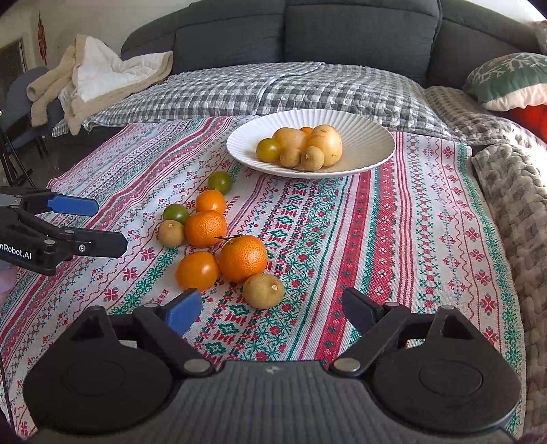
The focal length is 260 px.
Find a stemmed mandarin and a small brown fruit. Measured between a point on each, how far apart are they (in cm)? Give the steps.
Stemmed mandarin: at (243, 258), depth ≈ 17.9 cm
Small brown fruit: at (264, 291), depth ≈ 16.8 cm
Gap across the image ≈ 2.6 cm
Depth gap = 17.9 - 16.8 = 1.1 cm
Straight-line distance = sqrt(gap across the image^2 + depth gap^2) = sqrt(2.6^2 + 1.1^2) = 2.8 cm
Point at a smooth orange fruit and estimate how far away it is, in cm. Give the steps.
Position in the image: (197, 270)
Edge pixels: (188, 254), (205, 290)
Span in pixels = sqrt((205 - 188)^2 + (290 - 254)^2) = 40 px
True span ≈ 3.0 cm
Depth = focal length * true span / span in pixels = 260 * 3.0 / 40 = 19.5 cm
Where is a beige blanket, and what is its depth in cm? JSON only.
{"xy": [85, 79], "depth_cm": 83.6}
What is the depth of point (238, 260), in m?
0.179
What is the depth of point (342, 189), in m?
0.262
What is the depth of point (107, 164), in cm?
41.2
